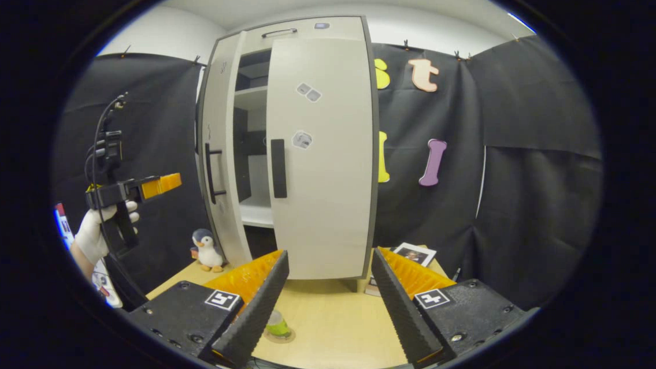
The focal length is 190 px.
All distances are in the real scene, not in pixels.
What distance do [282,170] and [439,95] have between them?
1.036 m

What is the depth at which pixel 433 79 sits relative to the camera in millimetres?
810

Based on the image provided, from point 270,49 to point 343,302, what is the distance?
97.3 centimetres

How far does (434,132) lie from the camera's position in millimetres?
891

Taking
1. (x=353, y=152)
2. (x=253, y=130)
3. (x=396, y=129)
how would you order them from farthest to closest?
(x=396, y=129) > (x=253, y=130) > (x=353, y=152)

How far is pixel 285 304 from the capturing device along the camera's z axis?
0.520 m

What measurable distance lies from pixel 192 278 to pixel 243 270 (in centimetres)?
77.3

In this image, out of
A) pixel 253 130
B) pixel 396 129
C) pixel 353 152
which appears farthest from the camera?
pixel 396 129

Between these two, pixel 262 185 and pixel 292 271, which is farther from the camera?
pixel 262 185

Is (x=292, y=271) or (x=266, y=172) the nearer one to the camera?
(x=292, y=271)

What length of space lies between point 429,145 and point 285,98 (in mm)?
853

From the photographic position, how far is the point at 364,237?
0.483m

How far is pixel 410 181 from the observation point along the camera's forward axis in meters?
0.978

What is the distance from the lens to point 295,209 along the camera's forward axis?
45.7 cm

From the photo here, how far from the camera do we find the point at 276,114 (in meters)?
0.401

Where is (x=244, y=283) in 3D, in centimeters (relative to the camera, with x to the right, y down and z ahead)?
(-5.1, 6.9, 8.9)

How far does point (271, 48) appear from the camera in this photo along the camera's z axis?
1.275 feet

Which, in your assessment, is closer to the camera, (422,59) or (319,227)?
(319,227)

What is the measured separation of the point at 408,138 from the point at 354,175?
2.219ft

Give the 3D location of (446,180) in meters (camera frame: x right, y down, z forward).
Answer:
(0.704, -0.023, 0.938)

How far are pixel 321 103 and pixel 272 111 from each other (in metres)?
0.119

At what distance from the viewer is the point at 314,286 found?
63.0 centimetres

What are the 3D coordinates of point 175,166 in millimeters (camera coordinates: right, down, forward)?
(-911, -115, 826)
